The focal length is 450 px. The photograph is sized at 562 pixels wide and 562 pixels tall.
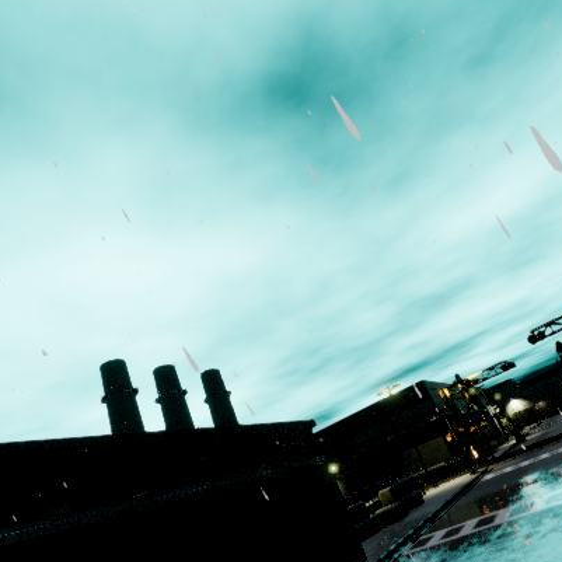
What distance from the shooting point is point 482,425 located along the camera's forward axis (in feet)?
158

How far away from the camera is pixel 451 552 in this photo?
1370cm

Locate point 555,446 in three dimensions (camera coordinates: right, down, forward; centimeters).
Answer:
(2271, 1379, 3521)

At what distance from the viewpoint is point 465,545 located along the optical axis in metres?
13.9

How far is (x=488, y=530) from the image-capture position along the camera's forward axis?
14.8 m

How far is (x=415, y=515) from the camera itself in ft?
83.1

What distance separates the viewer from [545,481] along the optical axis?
65.8 feet

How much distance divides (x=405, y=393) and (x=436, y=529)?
114 ft

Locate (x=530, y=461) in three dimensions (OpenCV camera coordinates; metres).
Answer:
(18.44, 13.45, 31.39)

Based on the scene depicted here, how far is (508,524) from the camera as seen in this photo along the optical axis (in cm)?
1441

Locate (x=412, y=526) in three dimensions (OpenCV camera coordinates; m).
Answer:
(6.65, 12.37, 21.19)

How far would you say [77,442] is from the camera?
2452cm

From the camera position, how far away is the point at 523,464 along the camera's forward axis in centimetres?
3144
